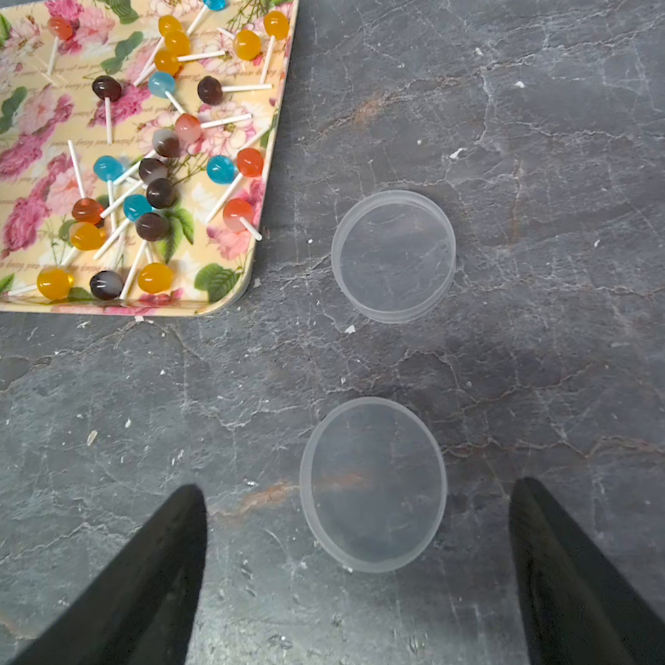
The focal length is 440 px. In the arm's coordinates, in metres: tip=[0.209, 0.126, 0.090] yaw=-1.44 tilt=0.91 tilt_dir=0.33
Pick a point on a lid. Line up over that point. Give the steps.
Lid: pixel (373, 470)
Where the gripper would land: (406, 505)
Offset right in the image ~ -0.013 m
Offset up in the image ~ 0.012 m
Image right, in the arm's axes = (cos(yaw), sin(yaw)) = (cos(-1.44), sin(-1.44)) = (0.130, -0.991)
Image up, in the arm's axes = (-sin(yaw), cos(yaw)) = (0.991, 0.130)
Move = offset right * image right + offset up * image up = -0.013 * (0.130, -0.991) + 0.012 * (0.991, 0.130) = (0.010, 0.014) m
Goal = tip + move = (0.209, 0.126) + (0.010, 0.014) = (0.219, 0.140) m
Length of the move = sqrt(0.010**2 + 0.014**2) = 0.017 m
Already lined up (within 0.02 m)? 0.017 < 0.02, so yes
